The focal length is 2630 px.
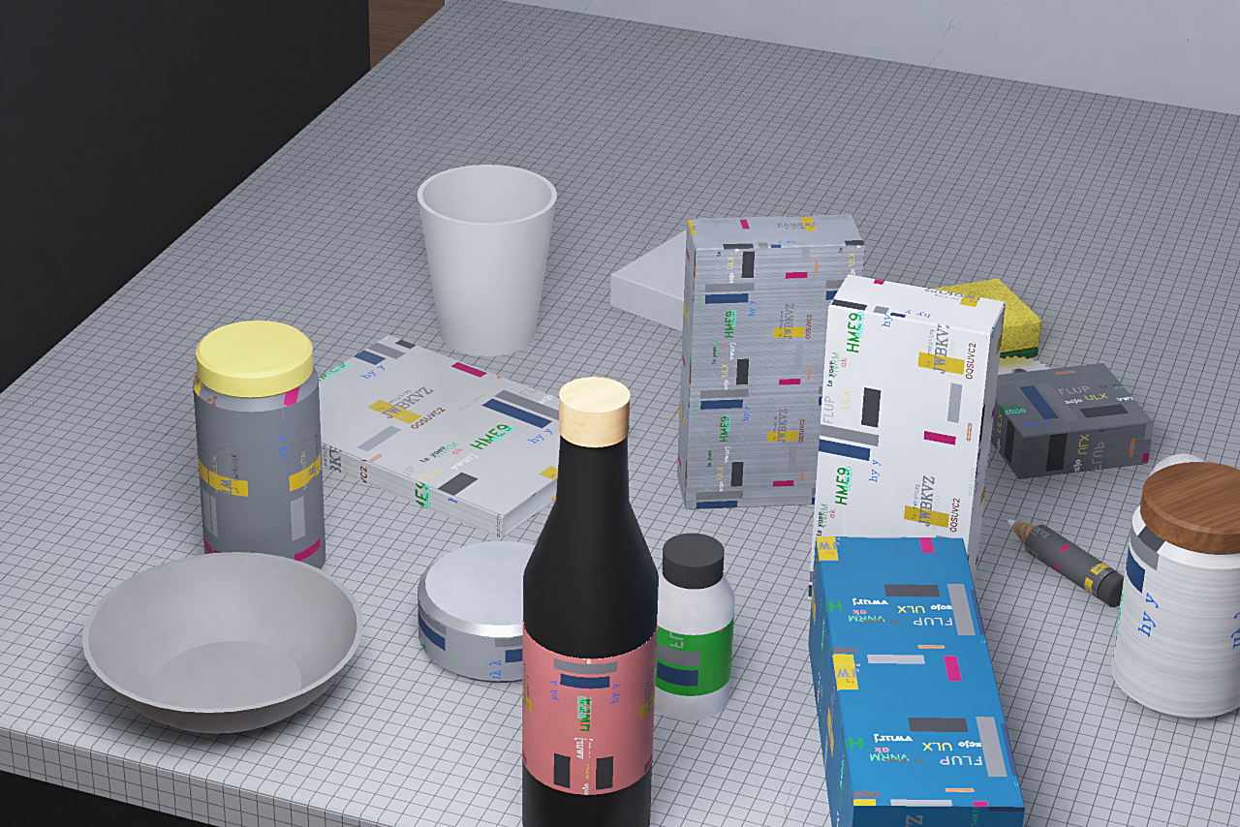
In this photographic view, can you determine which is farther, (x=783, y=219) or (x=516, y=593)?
(x=783, y=219)

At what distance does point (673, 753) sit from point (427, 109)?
2.563 ft

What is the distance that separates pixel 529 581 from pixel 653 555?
283mm

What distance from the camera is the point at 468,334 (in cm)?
160.9

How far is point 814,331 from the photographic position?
1420 mm

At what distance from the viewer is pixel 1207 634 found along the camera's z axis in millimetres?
1279

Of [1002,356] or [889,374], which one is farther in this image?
[1002,356]

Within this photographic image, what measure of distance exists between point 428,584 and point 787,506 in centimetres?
23.7

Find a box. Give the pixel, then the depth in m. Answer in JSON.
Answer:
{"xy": [906, 413], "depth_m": 1.321}

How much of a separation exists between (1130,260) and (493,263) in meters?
0.45

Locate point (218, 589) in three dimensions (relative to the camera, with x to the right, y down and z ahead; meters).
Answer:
(-0.206, 0.090, 1.352)

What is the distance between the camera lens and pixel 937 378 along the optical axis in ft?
4.28

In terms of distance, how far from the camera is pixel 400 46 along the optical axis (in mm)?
2037

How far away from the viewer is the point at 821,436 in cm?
134.4

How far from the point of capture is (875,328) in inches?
51.33

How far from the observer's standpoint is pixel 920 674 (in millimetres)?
1225

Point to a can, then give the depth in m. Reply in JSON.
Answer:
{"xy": [476, 610], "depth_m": 1.319}

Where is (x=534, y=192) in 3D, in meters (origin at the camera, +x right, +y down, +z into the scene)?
(-0.053, -0.136, 1.621)
